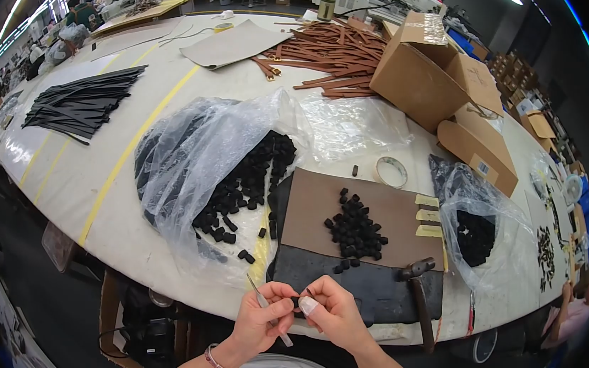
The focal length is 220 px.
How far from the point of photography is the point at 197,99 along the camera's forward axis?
39.0 cm

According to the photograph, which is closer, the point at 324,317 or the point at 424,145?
the point at 324,317

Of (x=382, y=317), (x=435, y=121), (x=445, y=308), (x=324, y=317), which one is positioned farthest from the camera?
(x=435, y=121)

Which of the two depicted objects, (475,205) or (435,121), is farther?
(435,121)

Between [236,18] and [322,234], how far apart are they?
1.056 meters

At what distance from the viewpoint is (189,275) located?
10.33 inches

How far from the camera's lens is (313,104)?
21.49 inches

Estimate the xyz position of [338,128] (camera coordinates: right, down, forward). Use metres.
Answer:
(0.108, -0.134, 0.517)

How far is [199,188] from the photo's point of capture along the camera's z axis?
257 millimetres

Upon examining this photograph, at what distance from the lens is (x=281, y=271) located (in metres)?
0.330

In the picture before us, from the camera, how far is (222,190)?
39.3 cm

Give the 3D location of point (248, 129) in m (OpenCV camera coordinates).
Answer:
(-0.068, -0.082, 0.316)

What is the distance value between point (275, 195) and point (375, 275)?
0.232 meters

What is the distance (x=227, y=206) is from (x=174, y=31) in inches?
38.93

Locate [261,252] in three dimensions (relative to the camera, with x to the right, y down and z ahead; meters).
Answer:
(-0.056, 0.116, 0.353)

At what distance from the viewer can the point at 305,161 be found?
0.429 meters

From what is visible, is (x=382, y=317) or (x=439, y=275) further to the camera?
(x=439, y=275)

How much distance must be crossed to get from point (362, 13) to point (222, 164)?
1.388m

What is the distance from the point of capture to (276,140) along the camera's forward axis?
17.83 inches

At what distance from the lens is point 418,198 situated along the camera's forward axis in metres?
0.428

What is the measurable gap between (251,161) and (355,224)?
0.223 m

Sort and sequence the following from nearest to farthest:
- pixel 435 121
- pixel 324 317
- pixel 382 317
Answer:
pixel 324 317, pixel 382 317, pixel 435 121

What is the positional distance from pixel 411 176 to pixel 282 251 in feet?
1.183
